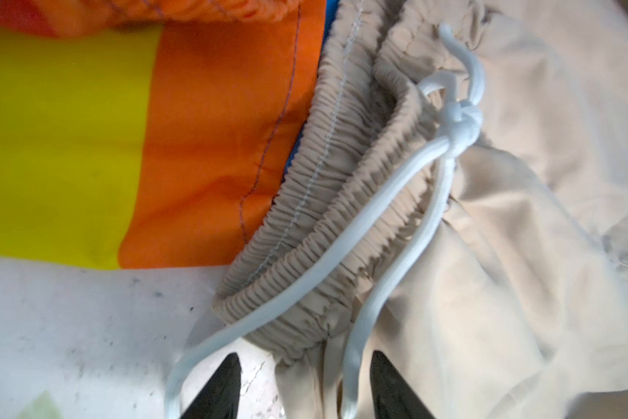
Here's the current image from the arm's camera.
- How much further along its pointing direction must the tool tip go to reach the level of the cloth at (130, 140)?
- roughly 11 mm
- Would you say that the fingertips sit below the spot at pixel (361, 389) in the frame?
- no
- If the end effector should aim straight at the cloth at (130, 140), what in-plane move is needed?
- 49 mm to the left and 75 mm up
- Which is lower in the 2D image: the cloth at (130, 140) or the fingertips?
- the fingertips
